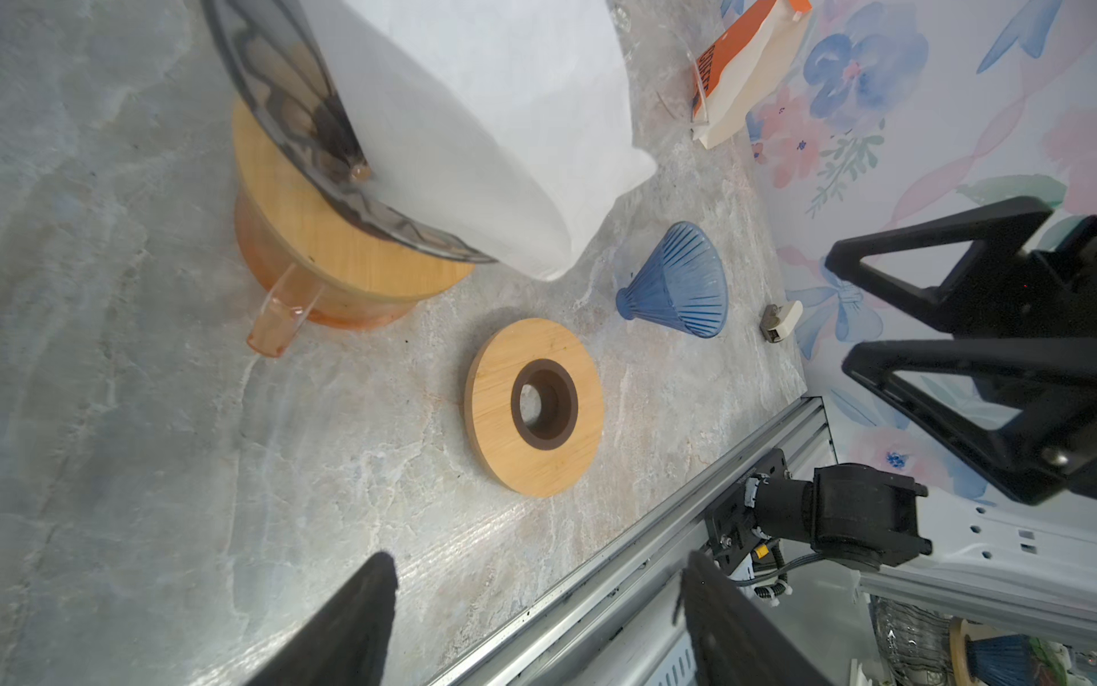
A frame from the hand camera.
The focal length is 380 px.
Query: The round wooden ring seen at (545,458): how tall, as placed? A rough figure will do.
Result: 27 millimeters
